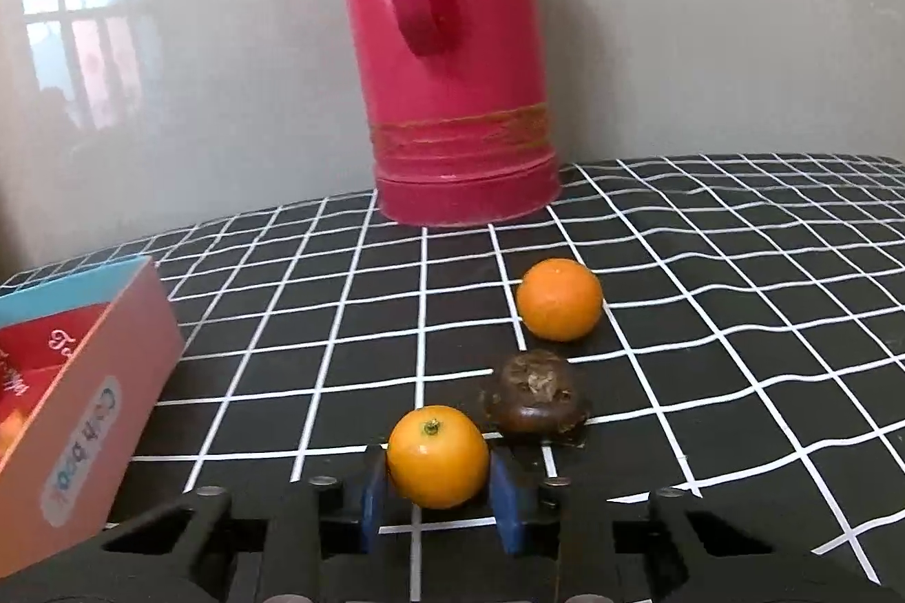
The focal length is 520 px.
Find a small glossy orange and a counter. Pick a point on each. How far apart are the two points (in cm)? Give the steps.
Small glossy orange: at (438, 456), depth ≈ 12.7 cm
Counter: at (750, 301), depth ≈ 22.6 cm
Offset in the image plane ≈ 16.5 cm
Depth offset = 22.6 − 12.7 = 9.9 cm
Distance = √(offset in the image plane² + depth offset²) = √(16.5² + 9.9²) = 19.2 cm
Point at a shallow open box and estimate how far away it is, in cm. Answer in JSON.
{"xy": [96, 404], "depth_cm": 16.9}
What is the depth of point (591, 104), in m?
0.433
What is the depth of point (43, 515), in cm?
12.4
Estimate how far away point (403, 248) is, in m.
0.331
